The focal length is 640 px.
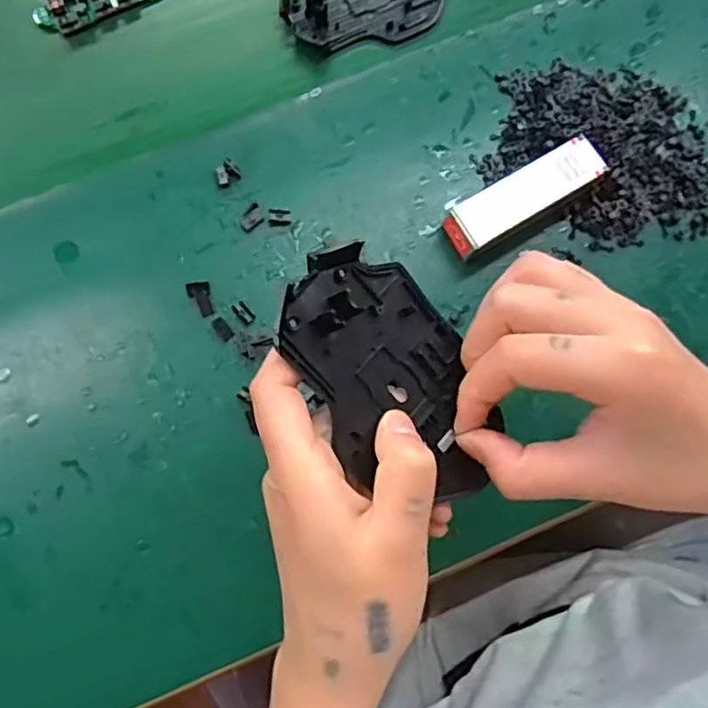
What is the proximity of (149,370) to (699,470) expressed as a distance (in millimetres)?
276

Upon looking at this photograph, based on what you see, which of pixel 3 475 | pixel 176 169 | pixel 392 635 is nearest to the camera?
pixel 392 635

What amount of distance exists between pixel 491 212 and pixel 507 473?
6.72 inches

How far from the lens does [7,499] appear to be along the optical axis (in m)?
0.348

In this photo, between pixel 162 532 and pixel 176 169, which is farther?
pixel 176 169

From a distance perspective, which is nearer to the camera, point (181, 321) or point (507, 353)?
point (507, 353)

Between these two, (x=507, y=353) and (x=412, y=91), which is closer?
(x=507, y=353)

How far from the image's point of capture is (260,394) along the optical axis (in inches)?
9.74

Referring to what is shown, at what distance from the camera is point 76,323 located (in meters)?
0.366

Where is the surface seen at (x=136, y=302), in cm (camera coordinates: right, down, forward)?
(-13.0, -3.1, 37.1)

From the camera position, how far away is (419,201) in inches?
15.61

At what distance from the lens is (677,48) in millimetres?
425

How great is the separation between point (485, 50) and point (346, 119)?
104 mm

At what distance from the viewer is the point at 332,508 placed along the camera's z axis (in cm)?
23.8

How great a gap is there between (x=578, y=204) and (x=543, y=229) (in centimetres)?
2.6

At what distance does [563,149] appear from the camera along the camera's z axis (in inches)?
15.06

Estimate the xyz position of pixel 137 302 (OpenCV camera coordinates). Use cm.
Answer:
(-12.9, -3.1, 37.1)

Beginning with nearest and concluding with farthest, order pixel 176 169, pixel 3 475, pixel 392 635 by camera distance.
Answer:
1. pixel 392 635
2. pixel 3 475
3. pixel 176 169

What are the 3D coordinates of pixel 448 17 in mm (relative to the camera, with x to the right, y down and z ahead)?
(63, -228, 426)

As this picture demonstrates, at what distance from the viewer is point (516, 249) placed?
1.308 feet

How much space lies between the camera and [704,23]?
1.411 ft

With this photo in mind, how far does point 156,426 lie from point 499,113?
0.287 meters

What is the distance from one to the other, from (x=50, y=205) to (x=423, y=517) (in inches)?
11.75
